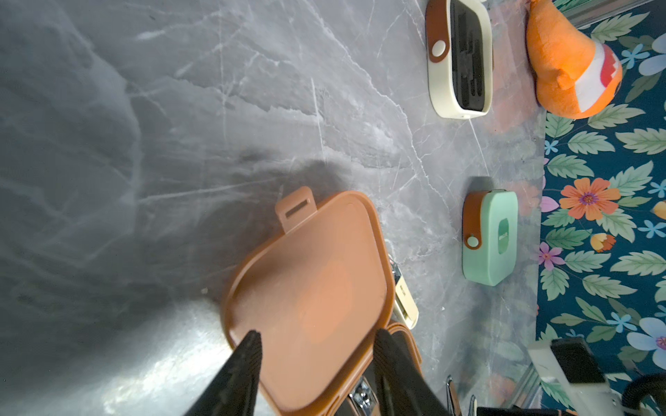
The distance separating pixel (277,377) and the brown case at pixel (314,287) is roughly 0.045 m.
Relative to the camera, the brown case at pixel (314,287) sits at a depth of 0.131 m.
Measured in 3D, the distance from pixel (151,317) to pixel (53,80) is 0.091 m.
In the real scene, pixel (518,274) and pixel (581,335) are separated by 0.287 m, point to point.
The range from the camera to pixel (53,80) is 0.081 m.
